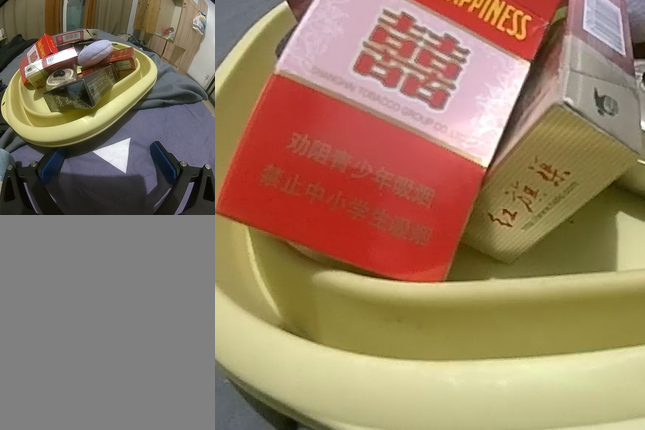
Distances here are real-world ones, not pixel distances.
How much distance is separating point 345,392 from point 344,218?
3.4 cm

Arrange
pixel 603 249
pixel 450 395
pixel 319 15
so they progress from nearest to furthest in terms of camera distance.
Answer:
1. pixel 450 395
2. pixel 319 15
3. pixel 603 249

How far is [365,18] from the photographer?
0.086m

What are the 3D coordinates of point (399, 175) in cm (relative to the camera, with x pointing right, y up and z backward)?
(-0.6, 0.8, -8.9)

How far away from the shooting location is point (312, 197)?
84 millimetres

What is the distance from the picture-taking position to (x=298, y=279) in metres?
0.095

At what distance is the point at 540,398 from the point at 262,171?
0.062m

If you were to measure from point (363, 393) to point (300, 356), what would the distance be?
1.4cm

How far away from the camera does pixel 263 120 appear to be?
0.080 metres

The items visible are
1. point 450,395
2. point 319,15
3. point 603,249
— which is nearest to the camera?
point 450,395

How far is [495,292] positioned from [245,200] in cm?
5.0

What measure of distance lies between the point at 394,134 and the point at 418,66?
0.050 ft

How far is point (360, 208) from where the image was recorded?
87mm

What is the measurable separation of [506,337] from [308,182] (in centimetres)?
4.8

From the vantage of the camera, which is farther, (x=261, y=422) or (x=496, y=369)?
(x=261, y=422)

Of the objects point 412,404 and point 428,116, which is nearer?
point 412,404

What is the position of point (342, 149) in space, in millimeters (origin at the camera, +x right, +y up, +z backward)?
(-17, 13, -85)

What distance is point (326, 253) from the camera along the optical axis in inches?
3.35

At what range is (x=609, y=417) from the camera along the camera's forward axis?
55mm

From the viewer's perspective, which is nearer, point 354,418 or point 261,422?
point 354,418

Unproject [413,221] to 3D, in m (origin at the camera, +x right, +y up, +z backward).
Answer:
(-0.003, -0.001, -0.090)

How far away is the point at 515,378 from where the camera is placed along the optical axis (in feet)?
0.193

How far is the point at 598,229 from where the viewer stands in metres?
0.125
